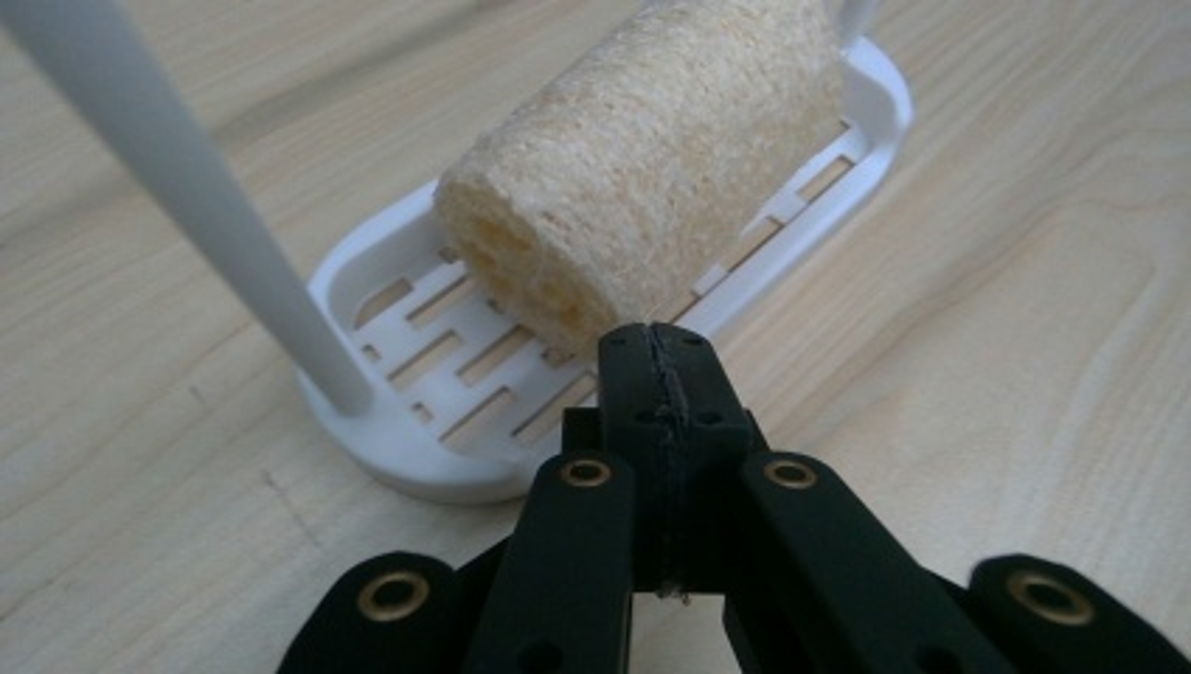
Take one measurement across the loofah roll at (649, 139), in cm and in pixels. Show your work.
Real span ≈ 4.5 cm
Edges: (576, 61), (740, 235)
Apparent span = √((740 − 576)² + (235 − 61)²) = 239 px
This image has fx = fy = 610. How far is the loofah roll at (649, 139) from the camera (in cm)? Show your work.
Distance from the camera = focal length × real span / apparent span = 610 × 4.5 / 239 = 11.5 cm
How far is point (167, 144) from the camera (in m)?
0.053
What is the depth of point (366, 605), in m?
0.055
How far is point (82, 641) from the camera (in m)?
0.105
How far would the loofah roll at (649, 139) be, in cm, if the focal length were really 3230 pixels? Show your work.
Distance from the camera = focal length × real span / apparent span = 3230 × 4.5 / 239 = 60.8 cm
